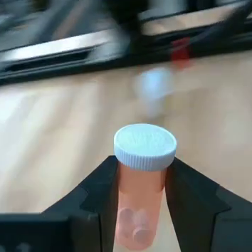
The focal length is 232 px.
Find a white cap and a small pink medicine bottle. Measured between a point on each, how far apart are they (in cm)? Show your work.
White cap: at (145, 146), depth ≈ 9.3 cm
Small pink medicine bottle: at (140, 198), depth ≈ 10.1 cm
Difference across the image ≈ 2.4 cm
Depth difference = 10.1 − 9.3 = 0.8 cm
Total distance = √(difference across the image² + depth difference²) = √(2.4² + 0.8²) = 2.5 cm
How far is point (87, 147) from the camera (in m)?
0.325
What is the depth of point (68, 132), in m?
0.359
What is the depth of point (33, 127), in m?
0.392
